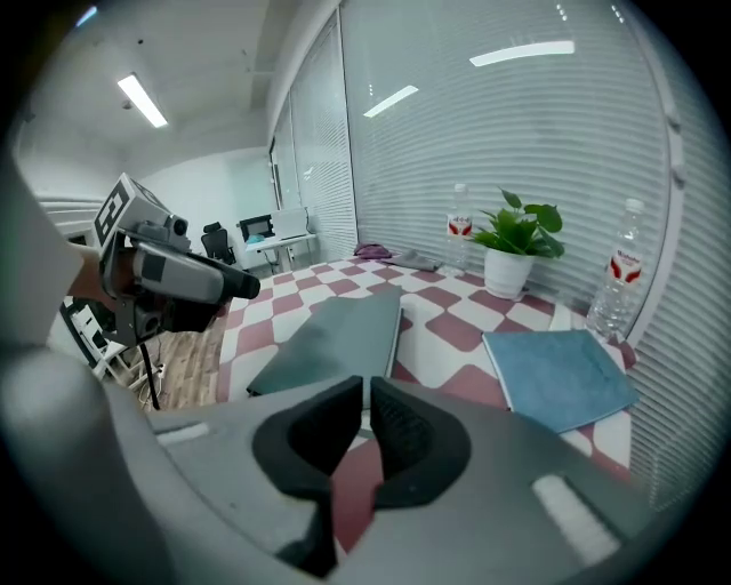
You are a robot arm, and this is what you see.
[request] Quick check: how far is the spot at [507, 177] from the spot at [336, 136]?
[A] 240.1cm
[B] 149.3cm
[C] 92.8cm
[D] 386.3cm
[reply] C
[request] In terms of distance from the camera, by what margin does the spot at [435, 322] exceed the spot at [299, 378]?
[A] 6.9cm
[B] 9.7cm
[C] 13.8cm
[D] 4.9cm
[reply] B
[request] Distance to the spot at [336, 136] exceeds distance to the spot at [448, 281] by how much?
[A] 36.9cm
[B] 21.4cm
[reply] A
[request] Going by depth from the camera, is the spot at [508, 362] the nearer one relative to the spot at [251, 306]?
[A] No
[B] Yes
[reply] B
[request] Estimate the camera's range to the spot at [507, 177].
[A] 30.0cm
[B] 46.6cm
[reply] A
